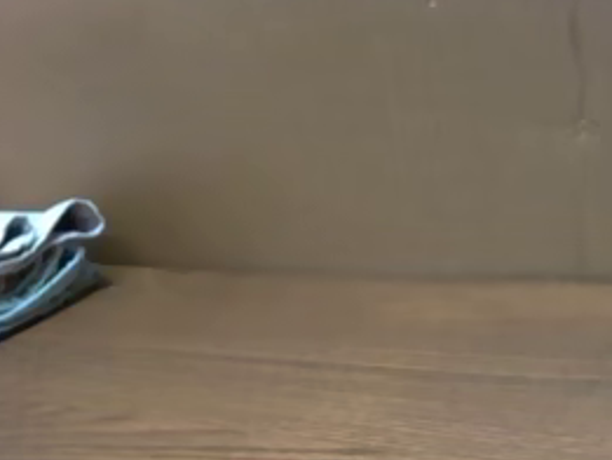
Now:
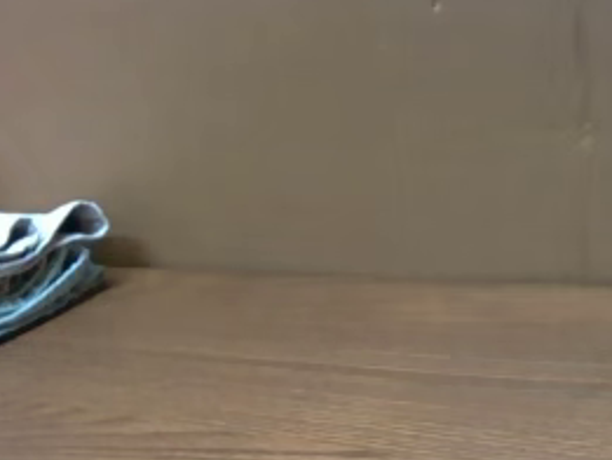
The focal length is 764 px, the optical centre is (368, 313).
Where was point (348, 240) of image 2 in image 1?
[344, 237]
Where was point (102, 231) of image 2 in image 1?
[97, 229]
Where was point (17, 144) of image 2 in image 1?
[12, 142]
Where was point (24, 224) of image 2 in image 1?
[19, 222]
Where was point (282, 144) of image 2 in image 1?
[278, 141]
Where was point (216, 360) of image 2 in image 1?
[213, 358]
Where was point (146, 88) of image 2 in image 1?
[141, 85]
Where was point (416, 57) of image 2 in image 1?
[411, 54]
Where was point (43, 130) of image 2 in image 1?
[38, 128]
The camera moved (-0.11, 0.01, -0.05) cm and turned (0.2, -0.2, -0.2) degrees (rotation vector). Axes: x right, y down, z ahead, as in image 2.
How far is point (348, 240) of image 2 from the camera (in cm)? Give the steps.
Match in image 1: (344, 237)
Lens distortion: small
Corrected for the turn = (344, 237) rotated by (-0.2, 0.2, 0.2) degrees = (347, 240)
Parallax in x = 347 - 348 = -1 px, too small to triangulate
Depth by eye ≈ 69.9 cm
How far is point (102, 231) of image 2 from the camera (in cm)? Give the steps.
Match in image 1: (97, 229)
Lens distortion: small
Corrected for the turn = (97, 229) rotated by (-0.2, 0.2, 0.2) degrees = (100, 231)
Parallax in x = 100 - 102 = -2 px, too small to triangulate
Depth by eye ≈ 74.1 cm
